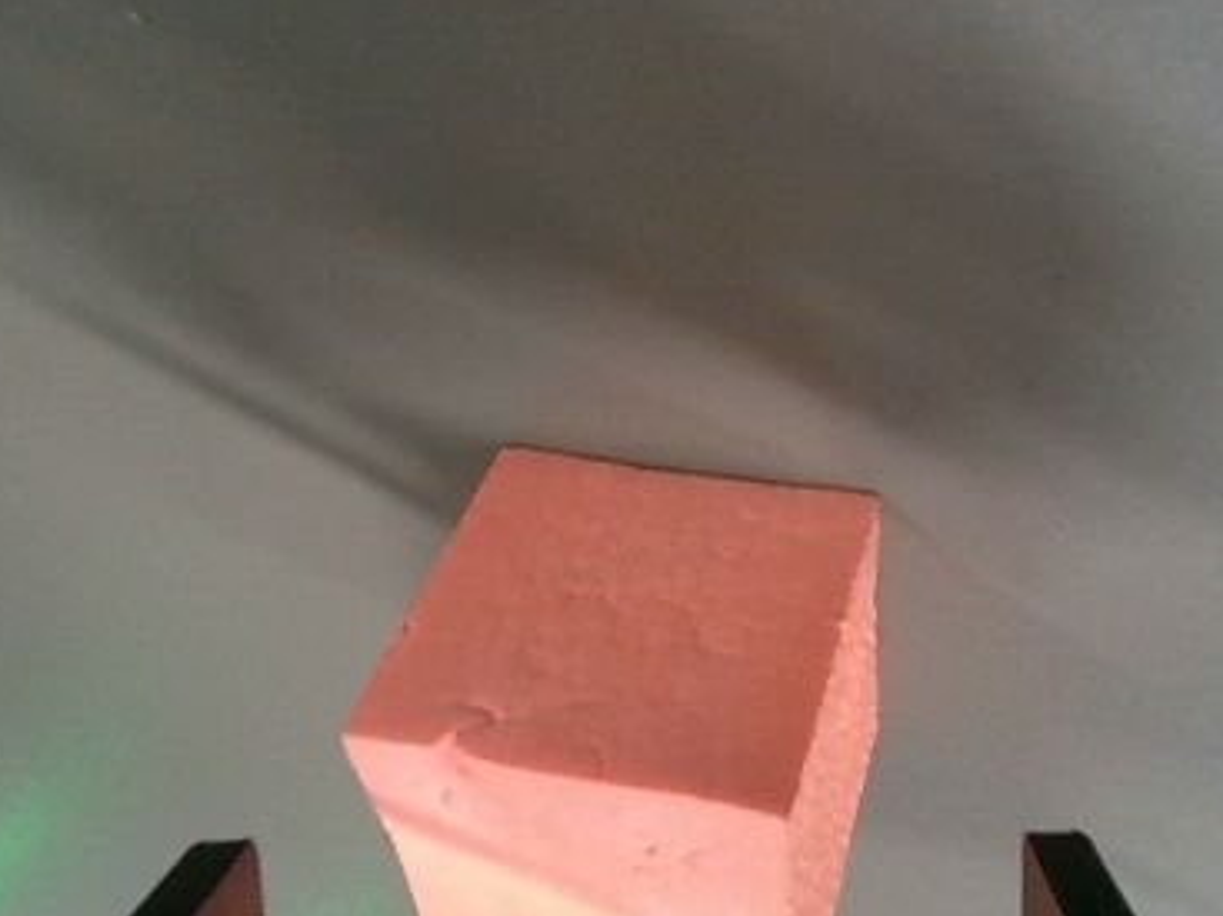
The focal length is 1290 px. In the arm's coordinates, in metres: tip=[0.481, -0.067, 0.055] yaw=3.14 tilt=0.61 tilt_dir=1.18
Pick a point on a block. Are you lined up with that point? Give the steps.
Block: at (634, 734)
Spot straight below the gripper: (655, 833)
Offset right in the picture ≈ -0.006 m
Offset up in the picture ≈ 0.007 m
Picture right, in the arm's axes = (cos(yaw), sin(yaw)) = (cos(3.14), sin(3.14)) = (-1.000, 0.002)
Picture up, in the arm's axes = (-sin(yaw), cos(yaw)) = (-0.002, -1.000)
Move = offset right · picture right + offset up · picture up = -0.006 · (-1.000, 0.002) + 0.007 · (-0.002, -1.000) = (0.006, -0.007) m
New position = tip + move = (0.481, -0.067) + (0.006, -0.007) = (0.487, -0.074) m
Length of the move = √(0.006² + (-0.007)²) = 0.009 m
Lined up (within 0.02 m)? 0.009 < 0.02, so yes
